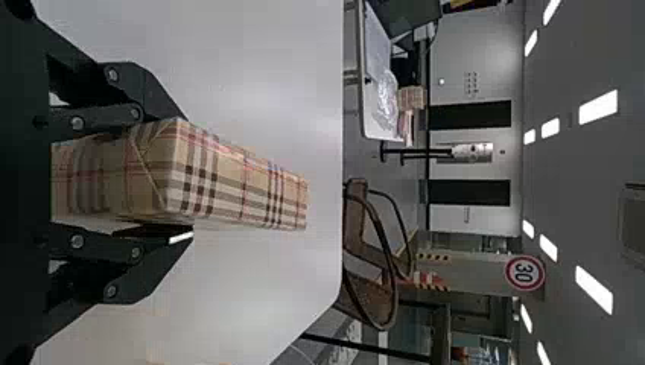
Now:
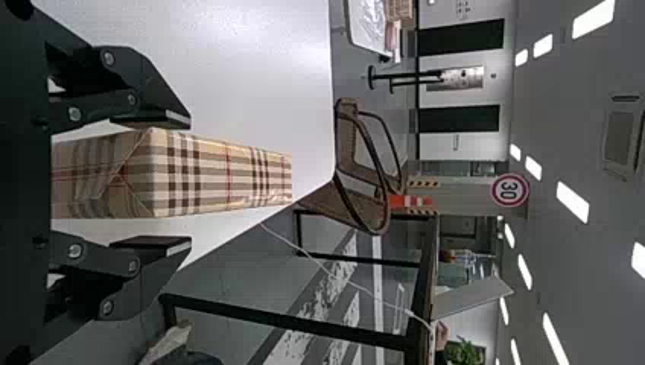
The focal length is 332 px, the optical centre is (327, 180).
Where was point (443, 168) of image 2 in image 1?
[454, 239]
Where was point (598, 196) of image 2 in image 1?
[621, 286]
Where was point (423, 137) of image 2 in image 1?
[433, 208]
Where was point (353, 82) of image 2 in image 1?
[365, 158]
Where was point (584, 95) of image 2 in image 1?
[596, 178]
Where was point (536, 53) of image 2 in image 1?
[544, 134]
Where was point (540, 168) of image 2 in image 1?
[556, 249]
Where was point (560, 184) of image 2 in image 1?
[579, 269]
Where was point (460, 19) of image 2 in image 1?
[468, 98]
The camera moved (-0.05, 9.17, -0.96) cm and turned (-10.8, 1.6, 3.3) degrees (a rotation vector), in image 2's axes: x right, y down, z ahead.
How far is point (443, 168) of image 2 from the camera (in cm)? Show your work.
Same point in image 1: (454, 239)
Lens distortion: small
Without the rotation = (454, 239) rotated by (10.8, -1.6, -3.3) degrees = (443, 169)
Parallax in y = 169 - 168 = 1 px, too small to triangulate
Depth ≈ 1038.1 cm
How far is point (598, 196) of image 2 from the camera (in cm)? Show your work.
Same point in image 1: (621, 286)
Lens distortion: small
Without the rotation = (621, 286) rotated by (10.8, -1.6, -3.3) degrees = (598, 203)
Parallax in y = 203 - 196 = 7 px, too small to triangulate
Depth ≈ 400.1 cm
